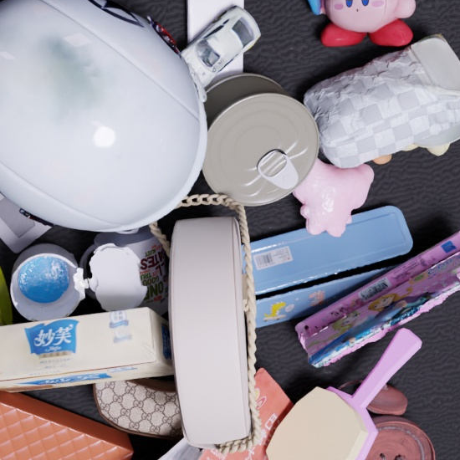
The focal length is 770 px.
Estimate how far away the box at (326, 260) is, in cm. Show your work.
Edge pixels: (255, 285), (413, 242)
Real size ~ 19.1 cm
Size in pixels = sqrt((413 - 255)**2 + (285 - 242)**2) = 164 px
Depth = focal length * real size / size in pixels = 770 * 19.1 / 164 = 89.7 cm
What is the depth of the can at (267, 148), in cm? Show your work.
Edge pixels: (257, 74), (257, 206)
Real size ~ 14.2 cm
Size in pixels = 206 - 74 = 132 px
Depth = focal length * real size / size in pixels = 770 * 14.2 / 132 = 82.8 cm
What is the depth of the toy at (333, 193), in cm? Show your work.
Edge pixels: (292, 193), (368, 193)
Real size ~ 8.7 cm
Size in pixels = 368 - 292 = 76 px
Depth = focal length * real size / size in pixels = 770 * 8.7 / 76 = 88.1 cm
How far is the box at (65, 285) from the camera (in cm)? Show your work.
Edge pixels: (9, 287), (139, 268)
Real size ~ 14.0 cm
Size in pixels = sqrt((139 - 9)**2 + (287 - 268)**2) = 131 px
Depth = focal length * real size / size in pixels = 770 * 14.0 / 131 = 82.3 cm
